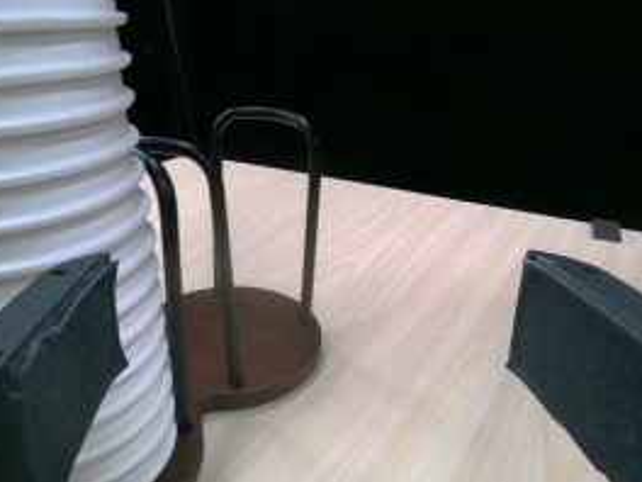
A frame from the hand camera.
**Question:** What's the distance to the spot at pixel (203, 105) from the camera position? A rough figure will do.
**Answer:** From the lens, the spot at pixel (203, 105) is about 57 in away.

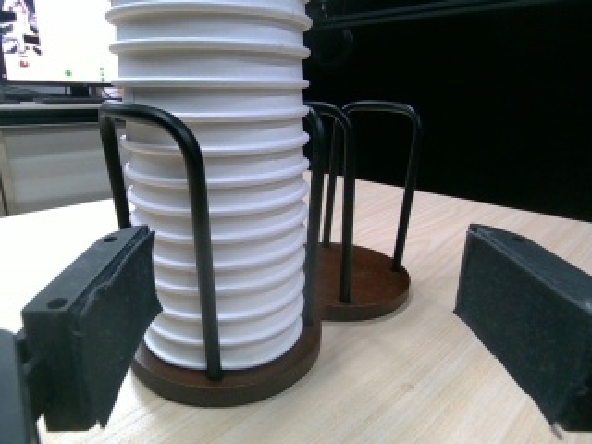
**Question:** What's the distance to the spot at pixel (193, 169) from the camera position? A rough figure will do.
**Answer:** From the lens, the spot at pixel (193, 169) is about 5 in away.

